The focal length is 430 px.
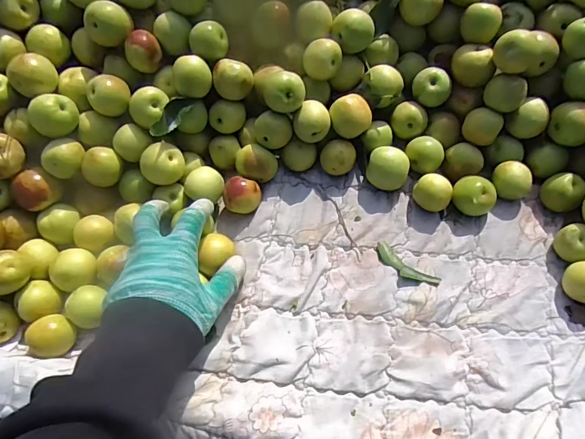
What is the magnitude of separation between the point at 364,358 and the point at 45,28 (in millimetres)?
407

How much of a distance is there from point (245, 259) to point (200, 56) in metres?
0.188

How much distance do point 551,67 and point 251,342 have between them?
14.29 inches

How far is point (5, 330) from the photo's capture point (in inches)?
14.11

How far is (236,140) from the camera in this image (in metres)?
0.430

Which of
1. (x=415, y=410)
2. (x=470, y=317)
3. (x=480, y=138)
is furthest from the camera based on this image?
(x=480, y=138)

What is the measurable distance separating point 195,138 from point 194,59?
77 millimetres

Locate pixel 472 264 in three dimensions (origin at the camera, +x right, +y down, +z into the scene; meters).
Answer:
(0.162, 0.041, 0.389)

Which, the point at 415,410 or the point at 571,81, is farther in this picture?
the point at 571,81

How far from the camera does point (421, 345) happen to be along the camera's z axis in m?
0.357

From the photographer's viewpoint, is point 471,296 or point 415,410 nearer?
point 415,410

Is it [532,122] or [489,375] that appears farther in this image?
[532,122]

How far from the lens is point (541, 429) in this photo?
318 millimetres

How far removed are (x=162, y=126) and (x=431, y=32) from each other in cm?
27.6

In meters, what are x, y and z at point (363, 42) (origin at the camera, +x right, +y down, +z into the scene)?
(0.065, -0.163, 0.398)

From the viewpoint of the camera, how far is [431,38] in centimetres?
42.9

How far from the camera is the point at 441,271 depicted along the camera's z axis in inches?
15.09

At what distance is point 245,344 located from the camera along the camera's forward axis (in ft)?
1.172

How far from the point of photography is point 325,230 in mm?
404

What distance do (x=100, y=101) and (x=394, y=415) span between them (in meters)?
0.361

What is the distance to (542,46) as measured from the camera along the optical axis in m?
0.365

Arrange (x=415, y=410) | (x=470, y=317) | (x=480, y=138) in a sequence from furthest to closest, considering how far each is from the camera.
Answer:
(x=480, y=138)
(x=470, y=317)
(x=415, y=410)

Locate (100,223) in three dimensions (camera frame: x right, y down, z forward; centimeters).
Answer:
(-17.8, 0.4, 39.9)
